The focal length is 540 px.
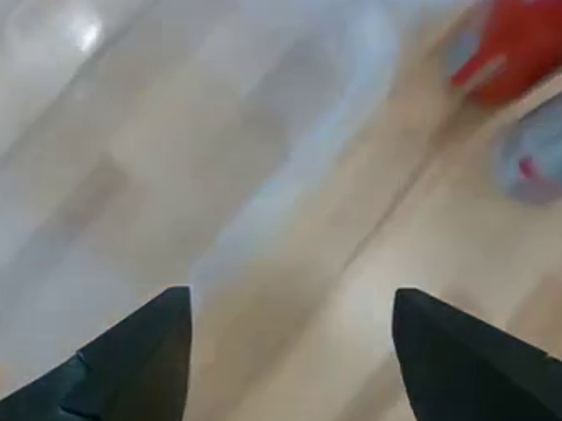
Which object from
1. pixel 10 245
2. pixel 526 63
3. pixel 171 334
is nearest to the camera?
pixel 171 334

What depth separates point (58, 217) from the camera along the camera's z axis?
0.333m

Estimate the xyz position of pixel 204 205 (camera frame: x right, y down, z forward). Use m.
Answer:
(-0.049, -0.003, 0.340)

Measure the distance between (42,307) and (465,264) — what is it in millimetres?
267

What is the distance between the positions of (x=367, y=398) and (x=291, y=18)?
0.819 feet

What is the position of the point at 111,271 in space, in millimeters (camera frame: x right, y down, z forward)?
(-107, 39, 331)

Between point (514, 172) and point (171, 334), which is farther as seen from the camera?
point (514, 172)

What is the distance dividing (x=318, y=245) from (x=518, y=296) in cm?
12.9

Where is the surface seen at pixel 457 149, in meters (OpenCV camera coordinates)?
(0.113, -0.039, 0.354)

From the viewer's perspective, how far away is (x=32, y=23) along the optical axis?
34.9 cm

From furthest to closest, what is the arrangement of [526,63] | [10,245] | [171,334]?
[10,245] > [526,63] > [171,334]

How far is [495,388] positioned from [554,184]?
270mm

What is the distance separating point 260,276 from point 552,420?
0.278m

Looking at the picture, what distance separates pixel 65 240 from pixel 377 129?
213mm

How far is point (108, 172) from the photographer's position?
1.113 ft

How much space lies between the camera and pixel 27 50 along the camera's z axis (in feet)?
1.138

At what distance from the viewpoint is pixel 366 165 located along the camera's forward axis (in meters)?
0.349

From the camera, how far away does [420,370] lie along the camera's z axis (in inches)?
3.73

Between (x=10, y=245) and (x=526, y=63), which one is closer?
(x=526, y=63)

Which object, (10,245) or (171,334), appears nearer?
(171,334)

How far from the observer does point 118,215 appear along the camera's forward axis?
1.102 ft

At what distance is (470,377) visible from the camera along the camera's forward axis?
0.259 ft

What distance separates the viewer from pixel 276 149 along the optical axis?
13.67 inches
